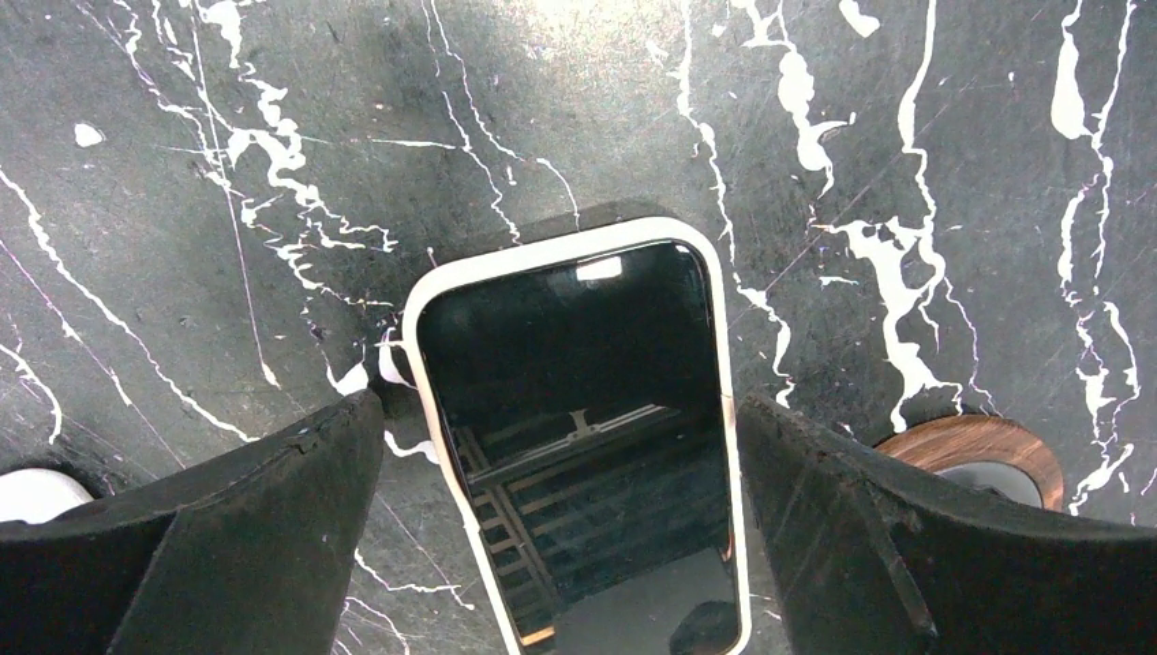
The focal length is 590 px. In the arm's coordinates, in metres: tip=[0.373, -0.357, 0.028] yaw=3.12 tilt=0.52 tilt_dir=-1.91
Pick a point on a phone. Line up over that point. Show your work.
Phone: at (564, 330)
Spot straight below the gripper: (558, 403)
Error right in the picture ≈ 0.002 m
Error up in the picture ≈ 0.021 m
Picture right, in the arm's axes = (cos(yaw), sin(yaw)) = (cos(3.12), sin(3.12)) = (-1.000, 0.022)
Picture up, in the arm's axes = (-sin(yaw), cos(yaw)) = (-0.022, -1.000)
Move = error right × picture right + error up × picture up = 0.002 × (-1.000, 0.022) + 0.021 × (-0.022, -1.000) = (-0.002, -0.021) m
Target = tip + move = (0.373, -0.357) + (-0.002, -0.021) = (0.371, -0.378) m
Distance to move = √((-0.002)² + (-0.021)²) = 0.021 m
Lined up before moving (within 0.02 m)? 0.021 ≥ 0.02, so no
